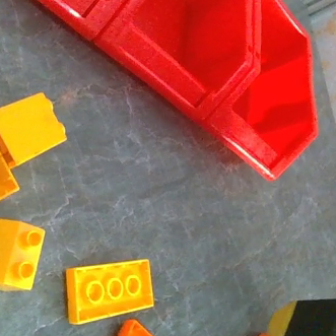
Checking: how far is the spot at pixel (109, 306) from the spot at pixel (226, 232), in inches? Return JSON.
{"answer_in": 6.4}
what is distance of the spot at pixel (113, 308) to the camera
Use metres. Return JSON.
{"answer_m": 0.260}
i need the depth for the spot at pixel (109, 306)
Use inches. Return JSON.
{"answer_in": 10.2}
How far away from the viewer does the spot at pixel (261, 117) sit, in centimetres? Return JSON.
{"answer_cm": 45.6}
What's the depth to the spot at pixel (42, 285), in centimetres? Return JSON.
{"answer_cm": 23.7}
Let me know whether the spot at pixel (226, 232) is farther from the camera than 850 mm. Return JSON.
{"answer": false}
